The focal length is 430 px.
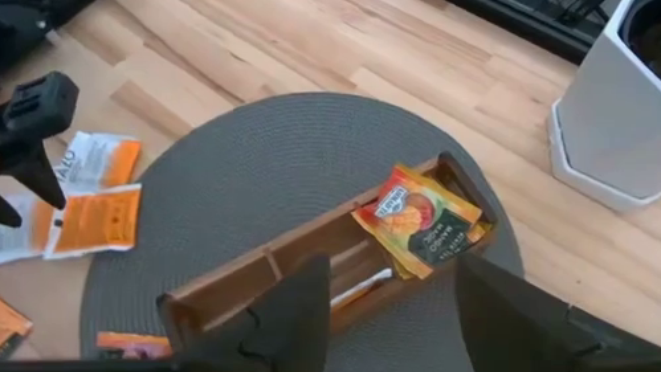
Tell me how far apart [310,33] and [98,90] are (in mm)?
238

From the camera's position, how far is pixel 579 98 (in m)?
0.329

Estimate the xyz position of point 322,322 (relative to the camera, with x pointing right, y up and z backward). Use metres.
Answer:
(-0.002, -0.029, -0.092)

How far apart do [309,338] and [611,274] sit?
0.355 m

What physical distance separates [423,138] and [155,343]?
29.4 cm

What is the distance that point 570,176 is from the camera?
36.2 cm

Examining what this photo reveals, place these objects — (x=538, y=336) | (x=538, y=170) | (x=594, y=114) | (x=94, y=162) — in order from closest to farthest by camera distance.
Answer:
(x=538, y=336)
(x=594, y=114)
(x=538, y=170)
(x=94, y=162)

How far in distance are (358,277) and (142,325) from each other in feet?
0.602

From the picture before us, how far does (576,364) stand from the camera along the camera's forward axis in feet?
0.188

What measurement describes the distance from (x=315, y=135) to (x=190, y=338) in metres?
0.213

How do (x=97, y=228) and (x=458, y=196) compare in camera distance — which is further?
(x=97, y=228)

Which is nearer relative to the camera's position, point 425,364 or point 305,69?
point 425,364

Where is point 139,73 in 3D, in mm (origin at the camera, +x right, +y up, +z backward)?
(-207, 123, -485)

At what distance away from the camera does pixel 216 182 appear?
1.357ft

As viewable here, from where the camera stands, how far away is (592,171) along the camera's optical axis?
1.125 feet

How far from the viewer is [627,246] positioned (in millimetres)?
346

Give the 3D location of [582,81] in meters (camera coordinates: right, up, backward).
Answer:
(0.194, 0.081, -0.319)

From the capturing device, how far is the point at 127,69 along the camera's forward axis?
1.606 ft

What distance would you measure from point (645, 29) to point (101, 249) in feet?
1.541

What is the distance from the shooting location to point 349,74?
45.6 cm

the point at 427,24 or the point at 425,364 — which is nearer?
the point at 425,364

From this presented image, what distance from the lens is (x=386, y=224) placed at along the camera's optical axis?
0.312 metres

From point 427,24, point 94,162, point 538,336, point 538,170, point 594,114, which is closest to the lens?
point 538,336
